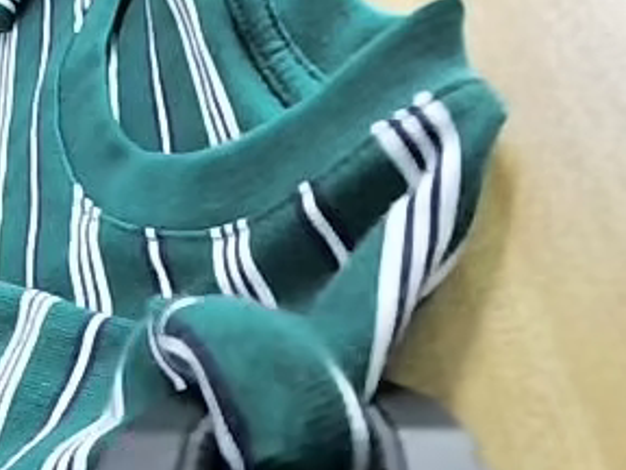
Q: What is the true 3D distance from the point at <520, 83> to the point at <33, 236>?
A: The point at <33, 236> lies at a distance from the point at <520, 83> of about 10.8 cm.
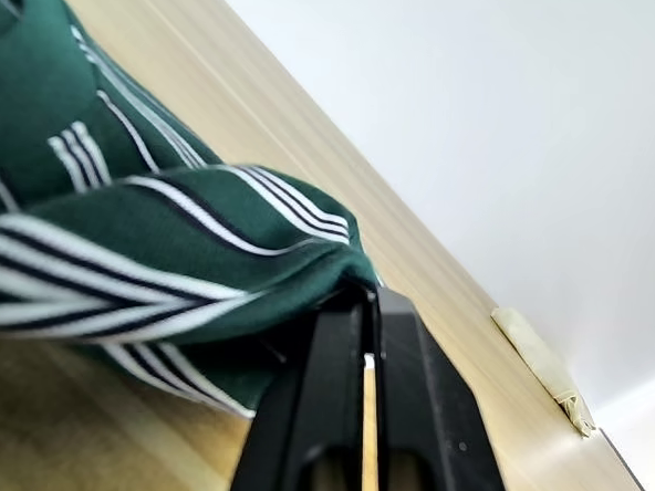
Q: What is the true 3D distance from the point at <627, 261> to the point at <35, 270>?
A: The point at <35, 270> lies at a distance from the point at <627, 261> of about 75.7 cm.
